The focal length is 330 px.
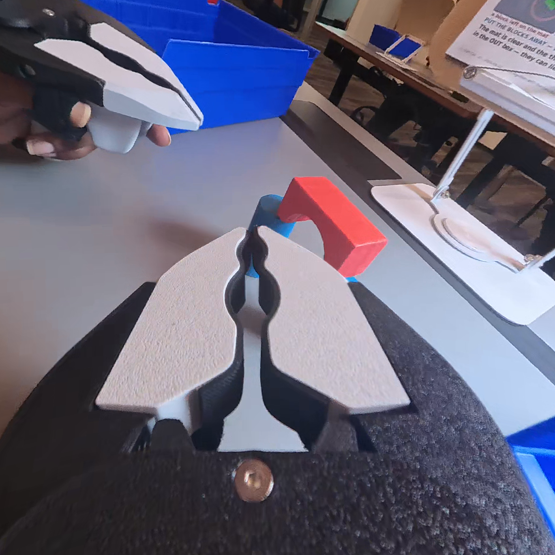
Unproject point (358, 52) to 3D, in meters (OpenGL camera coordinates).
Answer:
(0.440, 1.254, -1.745)

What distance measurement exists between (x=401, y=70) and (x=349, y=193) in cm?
166.2

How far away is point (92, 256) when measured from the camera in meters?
0.215

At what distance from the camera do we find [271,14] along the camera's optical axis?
288.5cm

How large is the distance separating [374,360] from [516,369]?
29.4 cm

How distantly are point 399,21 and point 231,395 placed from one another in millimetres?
2387

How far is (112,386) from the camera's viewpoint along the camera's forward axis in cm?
6.7

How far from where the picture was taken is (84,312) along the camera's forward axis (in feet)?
0.620

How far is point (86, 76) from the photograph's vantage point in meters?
0.160

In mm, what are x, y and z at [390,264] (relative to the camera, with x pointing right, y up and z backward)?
(113, 16, -341)

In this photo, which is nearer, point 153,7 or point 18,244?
point 18,244

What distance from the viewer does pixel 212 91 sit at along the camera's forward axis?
1.153ft

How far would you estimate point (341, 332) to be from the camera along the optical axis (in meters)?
0.082

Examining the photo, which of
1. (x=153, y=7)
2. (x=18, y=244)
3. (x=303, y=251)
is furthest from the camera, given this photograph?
(x=153, y=7)

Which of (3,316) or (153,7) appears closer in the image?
(3,316)

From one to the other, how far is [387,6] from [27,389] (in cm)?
590.3

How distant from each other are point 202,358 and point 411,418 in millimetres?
44

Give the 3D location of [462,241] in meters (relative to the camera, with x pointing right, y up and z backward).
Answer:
(0.219, 0.046, -0.407)

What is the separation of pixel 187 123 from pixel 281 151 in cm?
25.7

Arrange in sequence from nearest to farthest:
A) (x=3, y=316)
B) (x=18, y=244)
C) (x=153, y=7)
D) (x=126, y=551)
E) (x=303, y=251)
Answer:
(x=126, y=551) → (x=303, y=251) → (x=3, y=316) → (x=18, y=244) → (x=153, y=7)

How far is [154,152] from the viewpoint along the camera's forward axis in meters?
0.323

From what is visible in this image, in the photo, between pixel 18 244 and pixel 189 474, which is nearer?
pixel 189 474

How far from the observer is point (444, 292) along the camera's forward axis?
1.115ft
